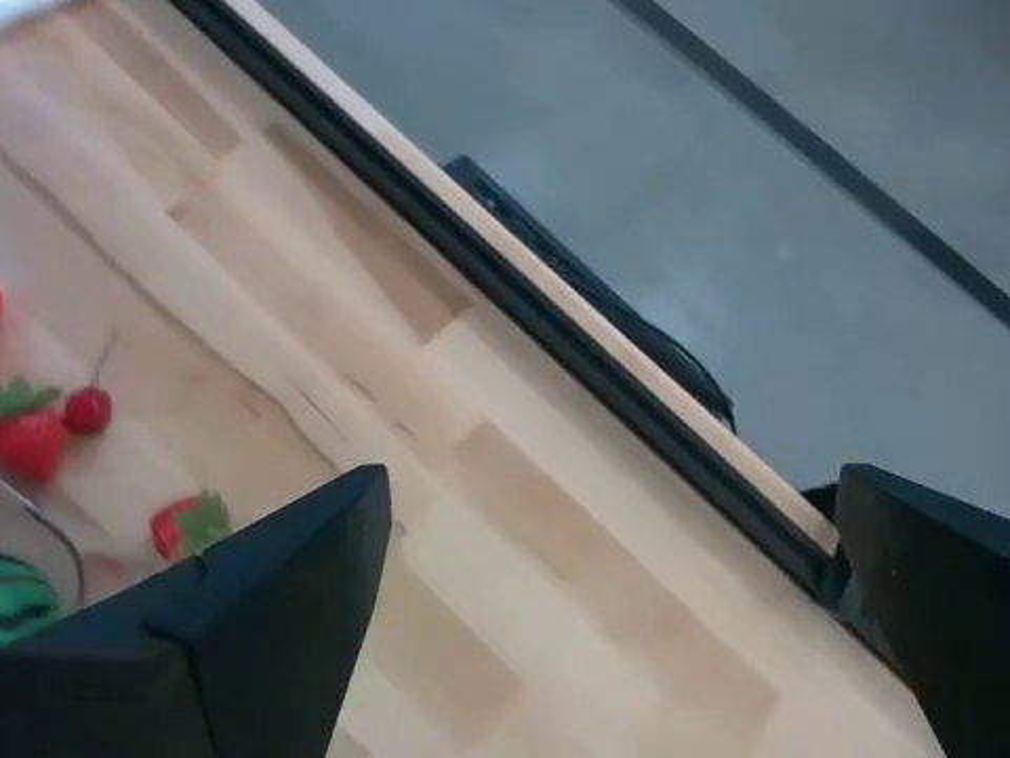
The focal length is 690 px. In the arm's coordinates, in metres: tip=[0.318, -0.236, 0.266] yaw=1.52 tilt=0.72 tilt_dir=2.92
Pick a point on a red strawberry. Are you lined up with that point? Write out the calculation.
Red strawberry: pixel (28, 434)
Where the gripper would land if lowered vertically: (512, 585)
Offset right in the picture ≈ -0.236 m
Offset up in the picture ≈ 0.063 m
Picture right, in the arm's axes = (cos(yaw), sin(yaw)) = (cos(1.52), sin(1.52)) = (0.051, 0.999)
Picture up, in the arm's axes = (-sin(yaw), cos(yaw)) = (-0.999, 0.051)
Move = offset right × picture right + offset up × picture up = -0.236 × (0.051, 0.999) + 0.063 × (-0.999, 0.051) = (-0.075, -0.233) m
Goal = tip + move = (0.318, -0.236) + (-0.075, -0.233) = (0.243, -0.469) m
Length of the move = √((-0.075)² + (-0.233)²) = 0.245 m
Lined up (within 0.02 m)? 0.245 ≥ 0.02, so no
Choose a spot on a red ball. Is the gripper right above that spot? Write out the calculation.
Red ball: pixel (89, 411)
Where the gripper would land if lowered vertically: (512, 585)
Offset right in the picture ≈ -0.215 m
Offset up in the picture ≈ 0.078 m
Picture right, in the arm's axes = (cos(yaw), sin(yaw)) = (cos(1.52), sin(1.52)) = (0.051, 0.999)
Picture up, in the arm's axes = (-sin(yaw), cos(yaw)) = (-0.999, 0.051)
Move = offset right × picture right + offset up × picture up = -0.215 × (0.051, 0.999) + 0.078 × (-0.999, 0.051) = (-0.089, -0.211) m
Goal = tip + move = (0.318, -0.236) + (-0.089, -0.211) = (0.229, -0.447) m
Length of the move = √((-0.089)² + (-0.211)²) = 0.229 m
Lined up (within 0.02 m)? 0.229 ≥ 0.02, so no
